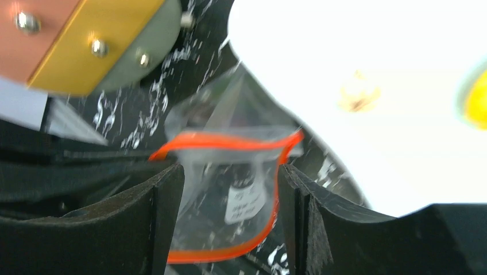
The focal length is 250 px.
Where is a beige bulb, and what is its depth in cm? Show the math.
Position in the image: (359, 94)
Endpoints: (342, 83), (373, 106)
Size in pixels = √((373 − 342)² + (106 − 83)²) = 39 px
True size ≈ 4.2 cm
Depth = focal length × true size / size in pixels = 250 × 4.2 / 39 = 26.9 cm
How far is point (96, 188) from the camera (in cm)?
17.0
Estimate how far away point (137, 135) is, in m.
0.482
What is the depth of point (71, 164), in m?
0.161
